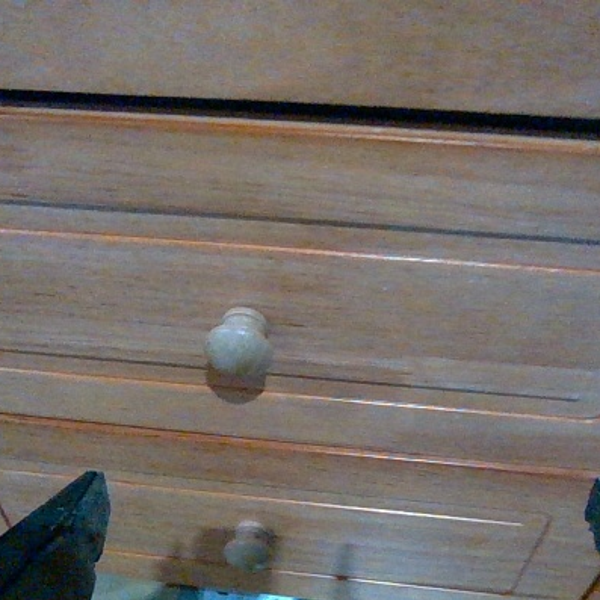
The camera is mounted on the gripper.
Checking: how far is the recessed panel from my camera right now? Answer in mm. Roughly is fine. Number only.
212
What's the grasp width for the round knob located at (241, 345)? Answer in mm. Roughly is fine. Number only.
23
Which is closest to the camera between the round knob located at (241, 345) and the small knob located at (250, 541)?
round knob
Ignore everything else; how wide is the small knob located at (250, 541)? Answer in mm. Roughly is fine. Number only.
23
Now find how far the small knob located at (250, 541) is from the round knob located at (241, 345). Answer in mm. Roughly is fine. Number only.
137
